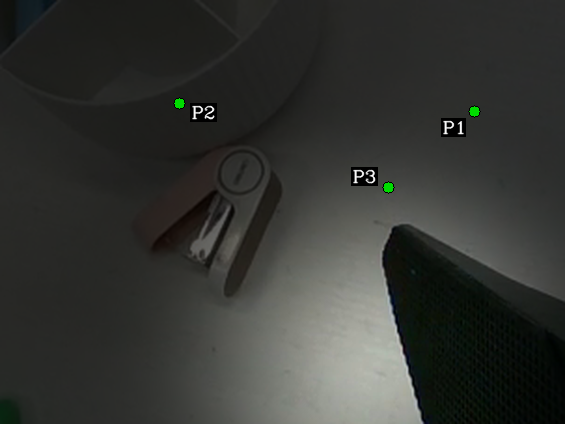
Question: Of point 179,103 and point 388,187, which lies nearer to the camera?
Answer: Point 179,103

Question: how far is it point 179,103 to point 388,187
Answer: 10.8 cm

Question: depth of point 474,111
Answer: 34.3 cm

